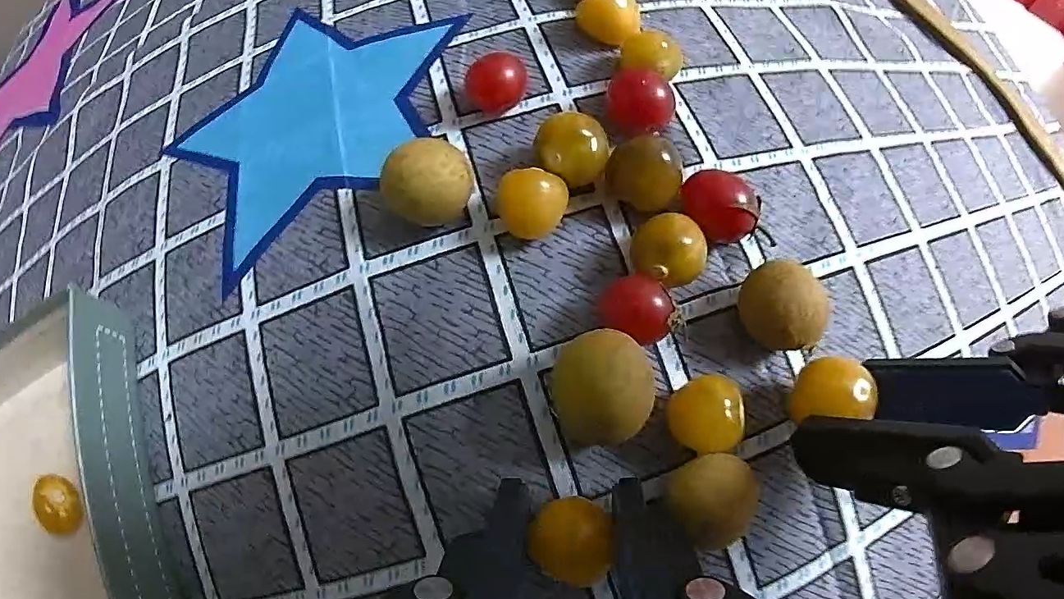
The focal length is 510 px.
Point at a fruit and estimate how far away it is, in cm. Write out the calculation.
Position in the image: (600, 386)
Edges: (600, 329), (604, 443)
Apparent span = √((604 − 600)² + (443 − 329)²) = 114 px
Real span ≈ 2.6 cm
Depth = focal length × real span / apparent span = 510 × 2.6 / 114 = 11.6 cm
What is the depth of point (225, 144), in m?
0.142
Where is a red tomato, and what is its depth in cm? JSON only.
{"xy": [719, 201], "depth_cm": 12.9}
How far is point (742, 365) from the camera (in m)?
0.137
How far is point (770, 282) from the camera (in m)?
0.123
